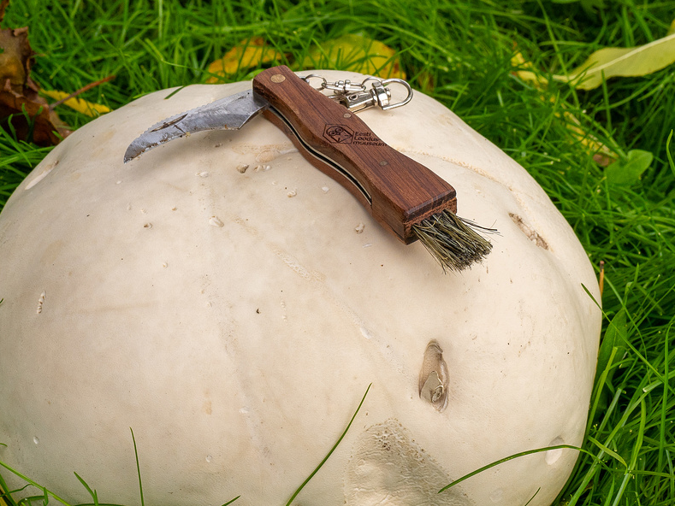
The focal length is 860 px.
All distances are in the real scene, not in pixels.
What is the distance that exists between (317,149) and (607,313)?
1.00 meters

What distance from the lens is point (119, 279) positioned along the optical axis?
1591 mm

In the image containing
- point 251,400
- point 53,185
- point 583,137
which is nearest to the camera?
point 251,400

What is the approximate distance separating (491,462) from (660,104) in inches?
68.8

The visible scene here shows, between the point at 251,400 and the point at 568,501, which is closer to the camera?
the point at 251,400

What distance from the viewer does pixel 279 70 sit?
176cm

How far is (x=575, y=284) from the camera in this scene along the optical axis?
1.86 meters

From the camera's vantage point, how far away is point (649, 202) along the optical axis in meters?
2.57

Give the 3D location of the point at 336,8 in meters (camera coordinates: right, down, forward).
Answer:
(0.00, -0.85, 3.02)

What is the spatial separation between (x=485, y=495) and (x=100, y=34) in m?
2.05

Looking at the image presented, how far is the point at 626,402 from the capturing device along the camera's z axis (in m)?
2.17

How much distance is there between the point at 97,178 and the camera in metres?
1.78

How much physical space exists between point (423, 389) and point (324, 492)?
0.26m

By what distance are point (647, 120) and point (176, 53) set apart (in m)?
1.56

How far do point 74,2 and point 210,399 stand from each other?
1985 millimetres

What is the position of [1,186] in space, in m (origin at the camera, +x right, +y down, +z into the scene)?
(-0.93, -0.18, 2.38)

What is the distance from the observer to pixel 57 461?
1603 millimetres

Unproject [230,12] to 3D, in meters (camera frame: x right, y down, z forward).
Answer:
(-0.36, -0.81, 2.93)

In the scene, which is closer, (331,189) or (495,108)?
(331,189)

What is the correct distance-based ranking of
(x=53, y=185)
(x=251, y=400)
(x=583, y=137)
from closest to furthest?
(x=251, y=400), (x=53, y=185), (x=583, y=137)

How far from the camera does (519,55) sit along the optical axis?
3045 millimetres

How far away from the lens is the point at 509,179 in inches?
75.2

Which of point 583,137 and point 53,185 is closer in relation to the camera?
point 53,185
